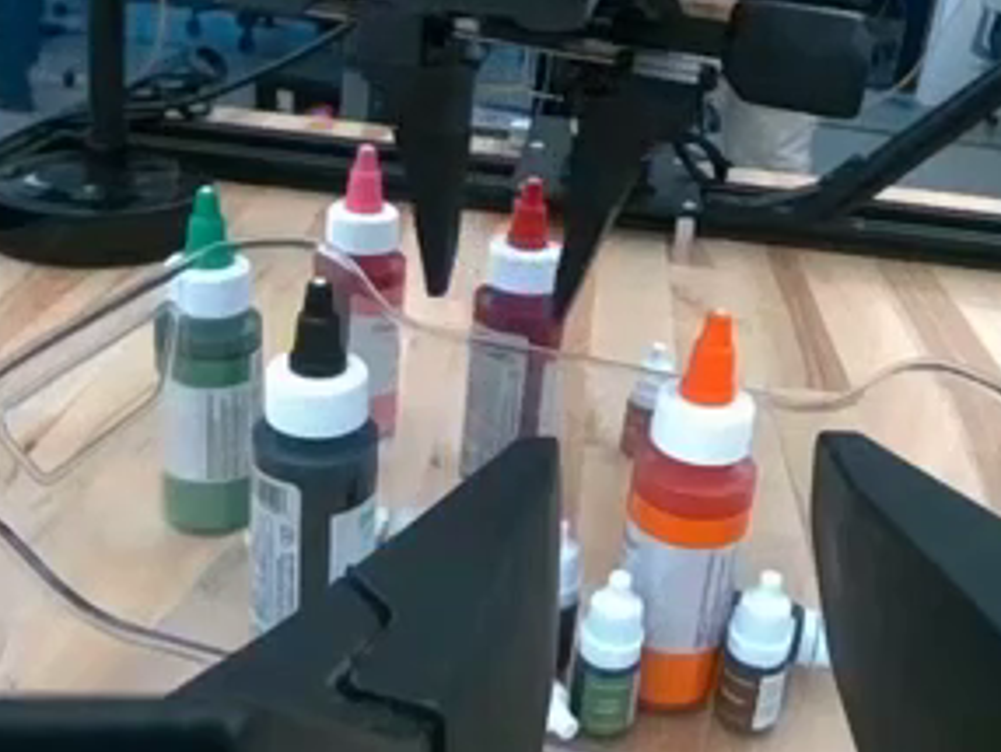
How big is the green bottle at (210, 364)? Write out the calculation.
Actual span ~ 12.0 cm
Edge pixels: (210, 187), (210, 533)
Span in the image = 533 - 187 = 346 px
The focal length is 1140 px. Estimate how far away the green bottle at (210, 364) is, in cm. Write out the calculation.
Distance = focal length * actual span / span in the image = 1140 * 12.0 / 346 = 39.5 cm
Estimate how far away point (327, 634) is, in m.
0.07
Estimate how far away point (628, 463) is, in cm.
47.9
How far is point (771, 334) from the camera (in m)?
0.63
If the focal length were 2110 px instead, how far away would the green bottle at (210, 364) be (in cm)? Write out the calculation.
Distance = focal length * actual span / span in the image = 2110 * 12.0 / 346 = 73.2 cm
